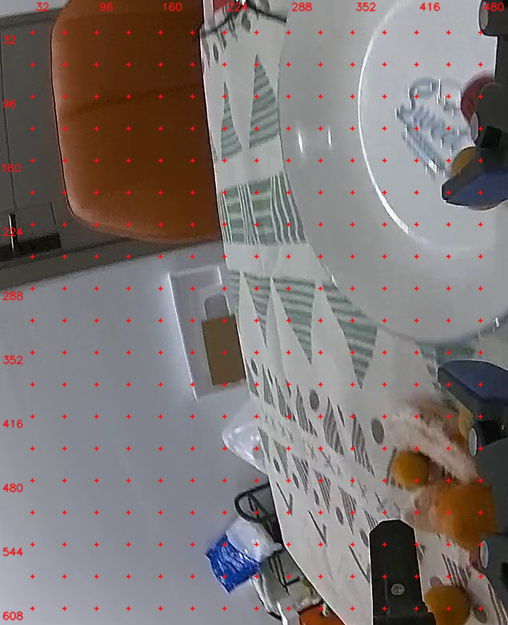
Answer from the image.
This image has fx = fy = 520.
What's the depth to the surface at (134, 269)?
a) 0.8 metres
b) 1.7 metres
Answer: b) 1.7 metres
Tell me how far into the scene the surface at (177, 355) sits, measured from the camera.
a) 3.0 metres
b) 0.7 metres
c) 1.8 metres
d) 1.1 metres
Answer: c) 1.8 metres
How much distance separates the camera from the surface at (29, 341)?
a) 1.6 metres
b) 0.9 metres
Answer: a) 1.6 metres
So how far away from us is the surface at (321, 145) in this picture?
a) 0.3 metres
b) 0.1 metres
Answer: a) 0.3 metres
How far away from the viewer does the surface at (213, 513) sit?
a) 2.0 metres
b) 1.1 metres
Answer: a) 2.0 metres
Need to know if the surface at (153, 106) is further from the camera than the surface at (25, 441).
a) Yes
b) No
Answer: b) No
